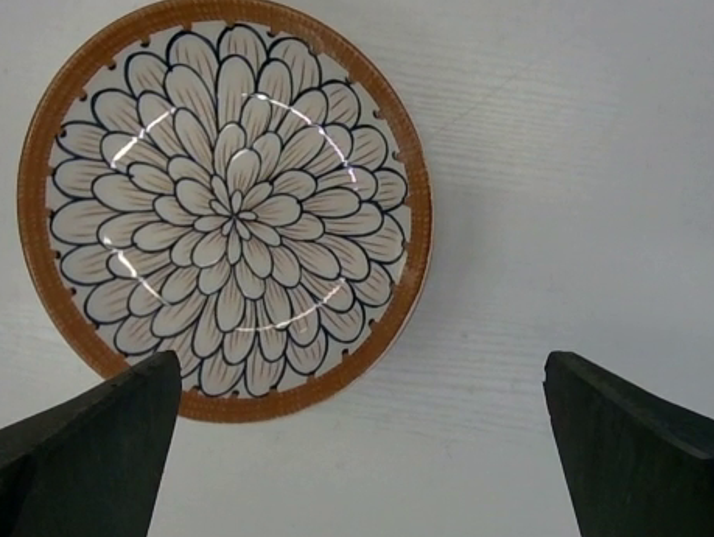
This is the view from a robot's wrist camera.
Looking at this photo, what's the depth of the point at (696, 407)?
Approx. 0.315 m
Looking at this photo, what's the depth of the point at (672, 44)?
Approx. 0.290 m
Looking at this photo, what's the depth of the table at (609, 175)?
Approx. 0.303 m
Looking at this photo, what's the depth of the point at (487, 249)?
Approx. 0.317 m
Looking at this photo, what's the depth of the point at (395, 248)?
Approx. 0.291 m
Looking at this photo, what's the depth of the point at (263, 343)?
Approx. 0.318 m
